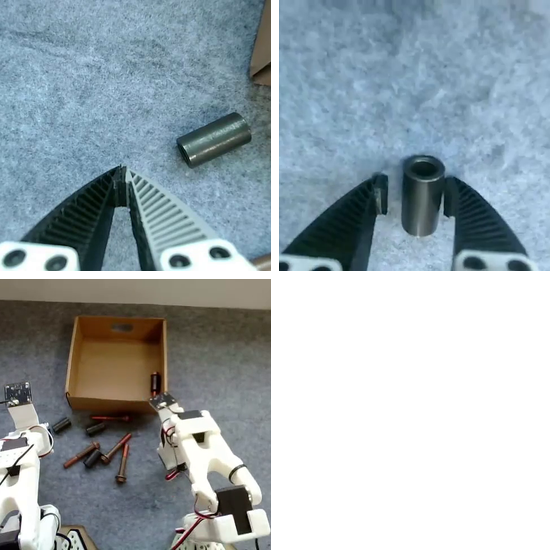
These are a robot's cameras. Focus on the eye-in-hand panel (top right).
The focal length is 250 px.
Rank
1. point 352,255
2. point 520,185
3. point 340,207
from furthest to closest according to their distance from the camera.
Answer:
point 520,185 → point 340,207 → point 352,255

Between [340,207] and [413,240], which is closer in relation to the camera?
[340,207]

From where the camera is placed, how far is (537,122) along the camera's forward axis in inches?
4.30

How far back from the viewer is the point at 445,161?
0.396 feet

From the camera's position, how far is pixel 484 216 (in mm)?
93

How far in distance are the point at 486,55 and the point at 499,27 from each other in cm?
1.0

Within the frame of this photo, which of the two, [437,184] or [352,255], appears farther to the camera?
[437,184]

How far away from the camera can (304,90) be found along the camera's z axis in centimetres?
10.9

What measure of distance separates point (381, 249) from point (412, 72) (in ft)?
0.356

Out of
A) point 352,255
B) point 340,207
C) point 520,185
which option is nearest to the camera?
point 352,255

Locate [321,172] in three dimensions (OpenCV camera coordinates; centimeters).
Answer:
(-4.6, 1.8, 12.8)

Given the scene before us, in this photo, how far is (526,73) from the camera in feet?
0.327

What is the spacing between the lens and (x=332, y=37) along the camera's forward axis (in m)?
0.098

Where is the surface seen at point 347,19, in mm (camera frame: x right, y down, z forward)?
(-24, -42, 94)

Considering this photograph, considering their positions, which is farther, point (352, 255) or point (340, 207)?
point (340, 207)

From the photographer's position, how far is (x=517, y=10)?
89 millimetres

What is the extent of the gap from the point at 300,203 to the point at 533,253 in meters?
0.134

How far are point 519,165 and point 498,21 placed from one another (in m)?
0.065

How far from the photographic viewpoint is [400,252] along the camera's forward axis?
0.505 feet

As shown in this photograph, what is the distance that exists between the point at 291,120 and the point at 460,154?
7.8cm

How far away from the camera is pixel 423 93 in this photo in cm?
10.5

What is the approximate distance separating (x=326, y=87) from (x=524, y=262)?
0.316ft

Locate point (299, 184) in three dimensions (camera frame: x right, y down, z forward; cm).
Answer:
(-5.9, 2.5, 13.3)
